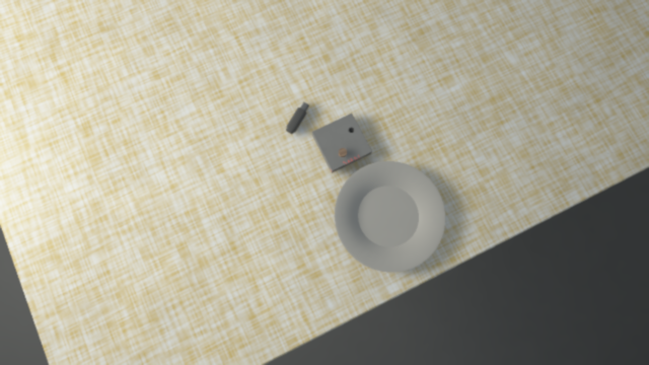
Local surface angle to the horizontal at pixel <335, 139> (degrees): 0
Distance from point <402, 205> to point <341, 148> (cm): 11.5
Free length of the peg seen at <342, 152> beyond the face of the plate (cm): 0.7
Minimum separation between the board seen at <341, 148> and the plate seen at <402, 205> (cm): 1.4
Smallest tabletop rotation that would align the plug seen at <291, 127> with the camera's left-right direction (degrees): 60
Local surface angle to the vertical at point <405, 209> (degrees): 90
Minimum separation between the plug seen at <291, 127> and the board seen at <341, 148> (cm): 2.1
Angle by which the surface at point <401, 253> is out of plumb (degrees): 68
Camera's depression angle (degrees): 80
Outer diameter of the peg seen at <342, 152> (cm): 1.1
